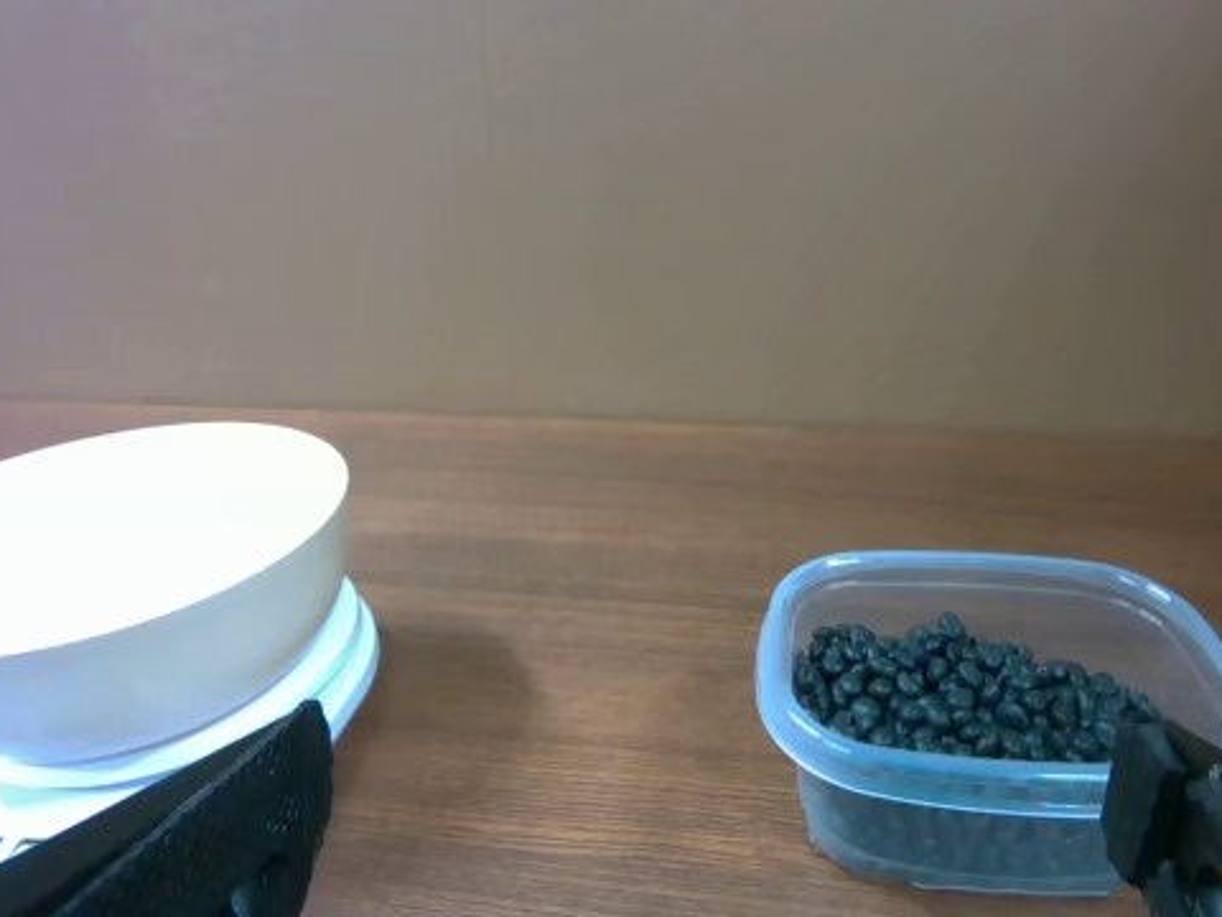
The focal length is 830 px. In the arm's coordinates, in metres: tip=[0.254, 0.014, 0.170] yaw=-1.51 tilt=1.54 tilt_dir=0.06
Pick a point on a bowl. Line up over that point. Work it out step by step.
Bowl: at (118, 584)
Going straight down, the gripper lands: below the image
Error right in the image ~ -0.269 m
Error up in the image ~ 0.224 m
Image right, in the arm's axes = (cos(yaw), sin(yaw)) = (cos(-1.51), sin(-1.51)) = (0.061, -0.998)
Image up, in the arm's axes = (-sin(yaw), cos(yaw)) = (0.998, 0.061)
Move = error right * image right + error up * image up = -0.269 * (0.061, -0.998) + 0.224 * (0.998, 0.061) = (0.207, 0.282) m
New position = tip + move = (0.254, 0.014) + (0.207, 0.282) = (0.461, 0.296) m
Length of the move = sqrt(0.207**2 + 0.282**2) = 0.350 m
Lined up already (within 0.02 m)? 0.350 >= 0.02, so no
